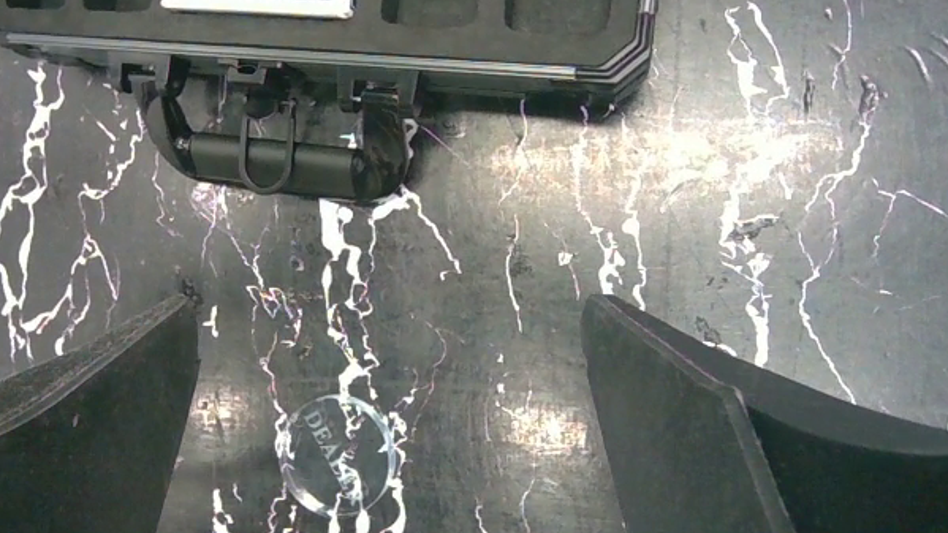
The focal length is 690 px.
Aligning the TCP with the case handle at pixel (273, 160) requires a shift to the left.
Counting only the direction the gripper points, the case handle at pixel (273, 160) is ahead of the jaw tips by fifteen centimetres.
